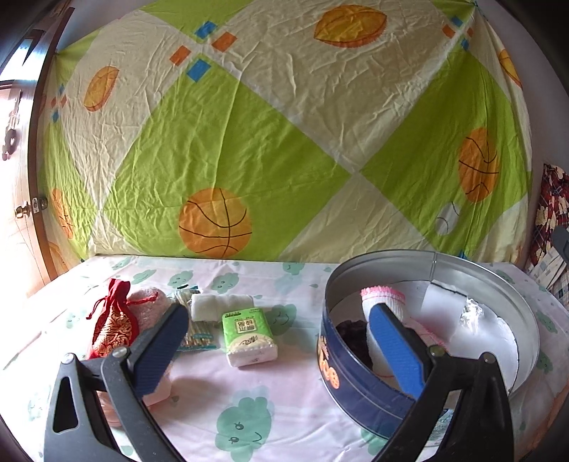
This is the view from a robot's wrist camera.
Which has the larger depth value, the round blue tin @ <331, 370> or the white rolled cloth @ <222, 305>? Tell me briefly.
The white rolled cloth.
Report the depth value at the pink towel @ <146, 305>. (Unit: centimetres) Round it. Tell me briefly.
Depth: 22 cm.
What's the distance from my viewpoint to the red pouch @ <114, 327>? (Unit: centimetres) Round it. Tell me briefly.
18 cm, roughly.
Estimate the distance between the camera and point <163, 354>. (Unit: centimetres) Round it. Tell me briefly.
8 cm from the camera.
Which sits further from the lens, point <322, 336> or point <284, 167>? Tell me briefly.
Point <284, 167>, by depth.
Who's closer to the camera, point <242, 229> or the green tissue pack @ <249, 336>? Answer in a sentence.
That would be the green tissue pack @ <249, 336>.
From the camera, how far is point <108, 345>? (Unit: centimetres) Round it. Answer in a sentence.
That's 16 cm.
